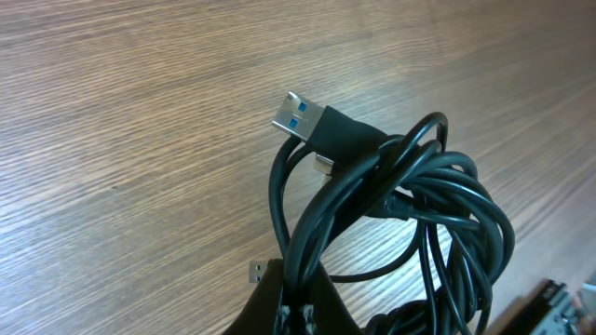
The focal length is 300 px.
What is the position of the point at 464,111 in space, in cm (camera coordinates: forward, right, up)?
(35.8, 19.8, 6.8)

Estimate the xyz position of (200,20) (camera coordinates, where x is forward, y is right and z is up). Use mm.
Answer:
(233, -76, 115)

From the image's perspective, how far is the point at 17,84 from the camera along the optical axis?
186 millimetres

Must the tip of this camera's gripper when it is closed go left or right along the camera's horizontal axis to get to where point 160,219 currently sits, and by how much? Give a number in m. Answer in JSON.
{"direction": "left", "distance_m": 0.099}

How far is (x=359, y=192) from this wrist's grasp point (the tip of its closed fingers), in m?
0.03

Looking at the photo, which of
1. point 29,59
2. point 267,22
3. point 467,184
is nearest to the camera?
point 467,184

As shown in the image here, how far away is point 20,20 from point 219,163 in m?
0.15

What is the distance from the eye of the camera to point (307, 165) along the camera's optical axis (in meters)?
0.27

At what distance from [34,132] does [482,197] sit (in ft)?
0.81

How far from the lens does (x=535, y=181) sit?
421 mm

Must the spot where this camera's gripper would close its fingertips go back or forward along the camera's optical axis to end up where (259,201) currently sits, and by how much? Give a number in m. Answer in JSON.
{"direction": "forward", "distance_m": 0.155}

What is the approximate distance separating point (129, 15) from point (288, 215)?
0.19 metres

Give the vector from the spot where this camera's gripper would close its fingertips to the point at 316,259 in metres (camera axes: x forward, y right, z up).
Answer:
(-0.015, 0.006, 0.010)

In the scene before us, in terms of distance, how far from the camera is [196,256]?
9.00 inches

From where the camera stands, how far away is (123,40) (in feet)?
0.69

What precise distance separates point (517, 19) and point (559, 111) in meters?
0.16

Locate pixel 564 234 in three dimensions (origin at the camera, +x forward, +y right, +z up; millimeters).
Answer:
(451, 401, -100)

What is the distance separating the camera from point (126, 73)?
0.21m

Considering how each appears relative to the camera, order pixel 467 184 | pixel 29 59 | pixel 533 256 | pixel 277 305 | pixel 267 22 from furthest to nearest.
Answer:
pixel 533 256 > pixel 267 22 > pixel 29 59 > pixel 467 184 > pixel 277 305

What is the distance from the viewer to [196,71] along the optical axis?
0.23m

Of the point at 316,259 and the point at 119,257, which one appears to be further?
the point at 119,257

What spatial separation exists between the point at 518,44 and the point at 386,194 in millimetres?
460

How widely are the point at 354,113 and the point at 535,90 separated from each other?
31.4cm

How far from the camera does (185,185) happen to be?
0.743ft

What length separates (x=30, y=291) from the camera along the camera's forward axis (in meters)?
0.19

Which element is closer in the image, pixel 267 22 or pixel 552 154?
pixel 267 22

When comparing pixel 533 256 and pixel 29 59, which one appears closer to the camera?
pixel 29 59
